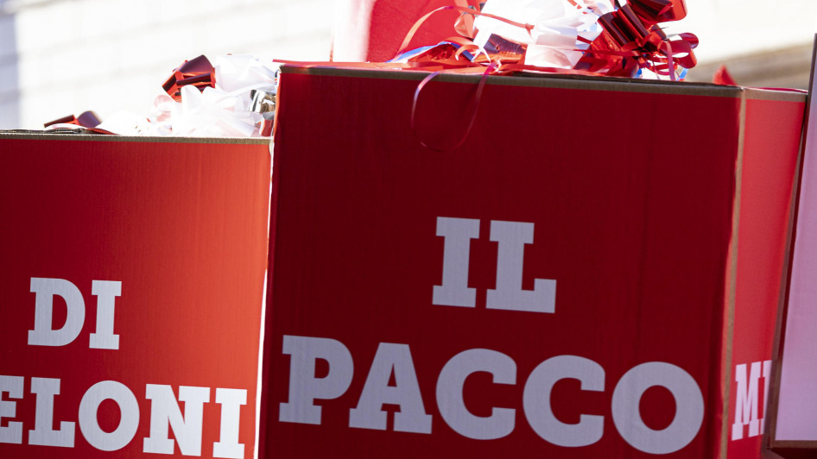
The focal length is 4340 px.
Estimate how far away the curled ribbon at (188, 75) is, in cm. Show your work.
Opposite edges: (162, 88), (213, 67)
Real size: about 7.4 cm
Size in the image = sqrt((213 - 162)^2 + (88 - 67)^2) = 55 px
Distance = focal length * real size / size in the image = 4340 * 7.4 / 55 = 583.9 cm
